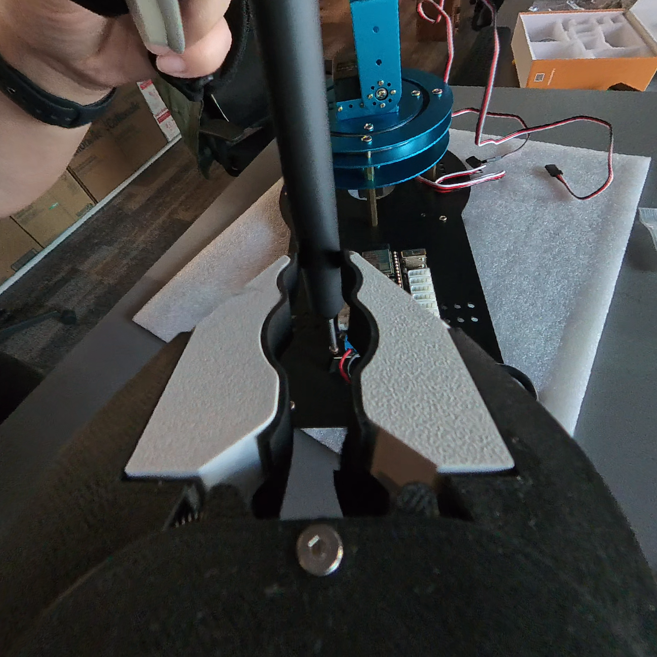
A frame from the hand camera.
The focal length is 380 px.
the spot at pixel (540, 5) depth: 50.5 inches
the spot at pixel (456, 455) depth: 2.7 inches
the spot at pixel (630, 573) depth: 2.2 inches
